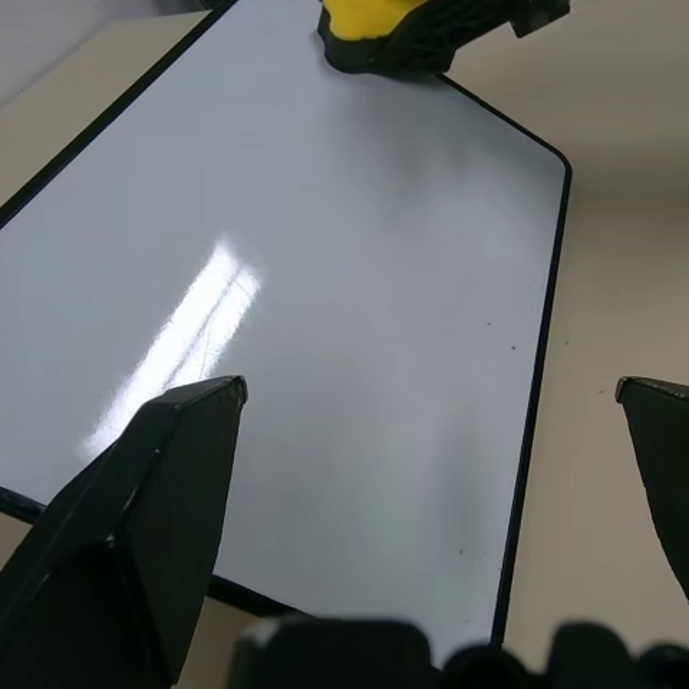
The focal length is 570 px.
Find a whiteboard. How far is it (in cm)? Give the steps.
Location: (332, 237)
Endpoints: (36, 194), (531, 398)
Apparent span = √((531 - 36)² + (398 - 194)²) = 535 px
Physical span ≈ 19.1 cm
Depth = focal length · physical span / apparent span = 570 · 19.1 / 535 = 20.3 cm
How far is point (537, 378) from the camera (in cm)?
24.7
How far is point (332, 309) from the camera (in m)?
0.21
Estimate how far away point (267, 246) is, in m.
0.21
